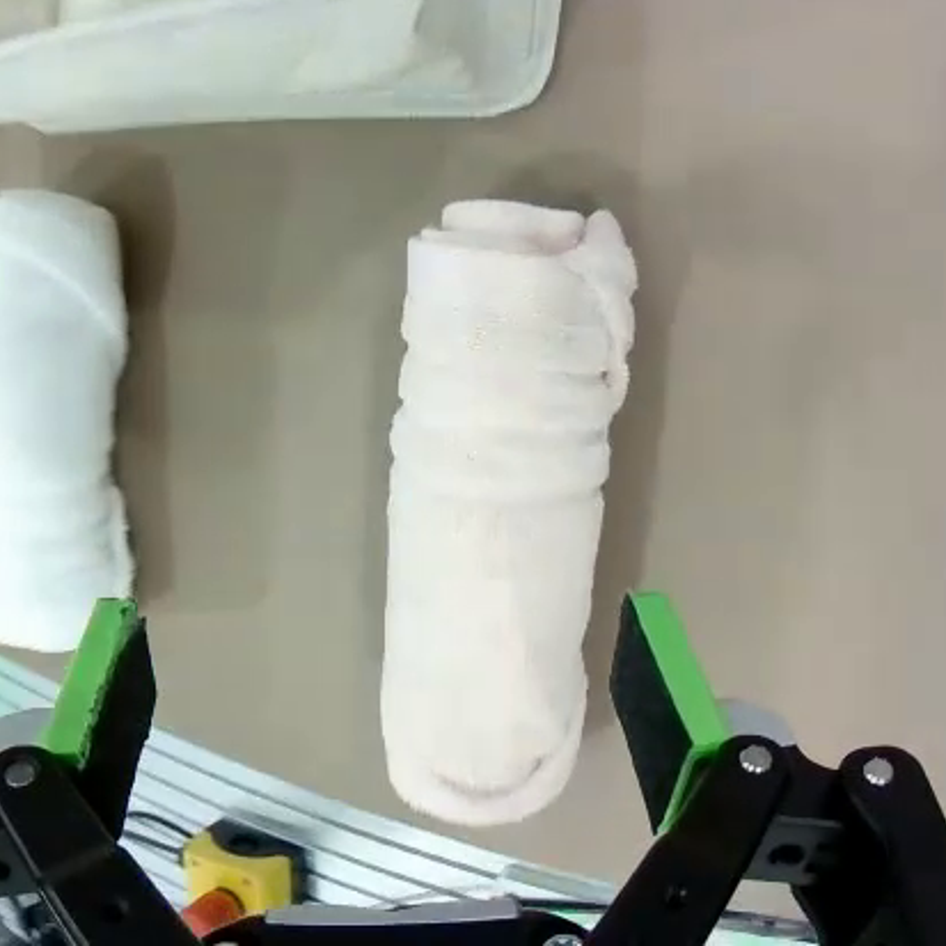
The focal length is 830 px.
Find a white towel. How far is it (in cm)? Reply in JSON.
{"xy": [518, 305], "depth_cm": 24.3}
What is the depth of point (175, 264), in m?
0.367
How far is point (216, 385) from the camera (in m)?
0.366
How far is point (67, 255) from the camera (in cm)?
33.1
